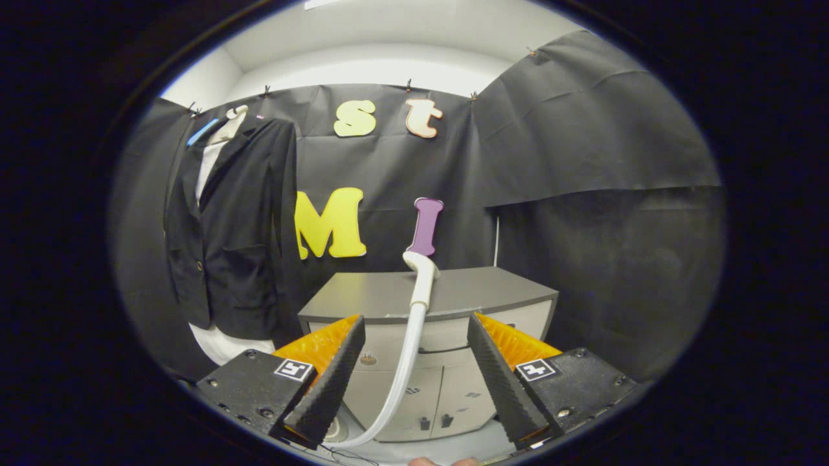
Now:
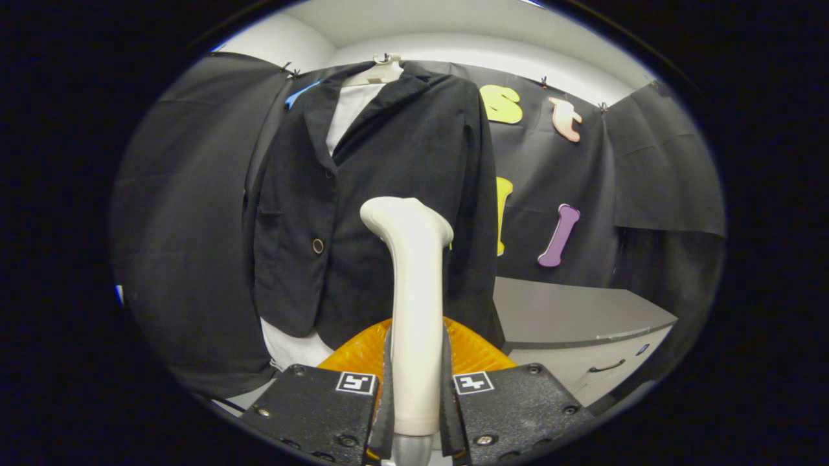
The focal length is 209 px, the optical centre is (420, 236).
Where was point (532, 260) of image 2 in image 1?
[399, 253]
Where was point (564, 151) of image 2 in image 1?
[419, 149]
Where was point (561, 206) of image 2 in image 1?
[416, 200]
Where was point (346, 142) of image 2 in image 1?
[205, 194]
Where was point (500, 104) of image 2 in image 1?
[355, 118]
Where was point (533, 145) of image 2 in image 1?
[385, 150]
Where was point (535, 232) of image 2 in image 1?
[395, 228]
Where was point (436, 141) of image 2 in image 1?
[247, 184]
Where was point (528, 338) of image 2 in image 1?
[313, 316]
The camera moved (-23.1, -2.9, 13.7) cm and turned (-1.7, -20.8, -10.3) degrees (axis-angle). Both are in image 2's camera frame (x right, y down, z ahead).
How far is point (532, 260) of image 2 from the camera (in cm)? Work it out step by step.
Match in image 1: (399, 253)
Lens distortion: too large to triangulate
Estimated depth ≈ 73.6 cm
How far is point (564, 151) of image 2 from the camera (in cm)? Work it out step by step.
Match in image 1: (419, 149)
Lens distortion: too large to triangulate
Estimated depth ≈ 64.9 cm
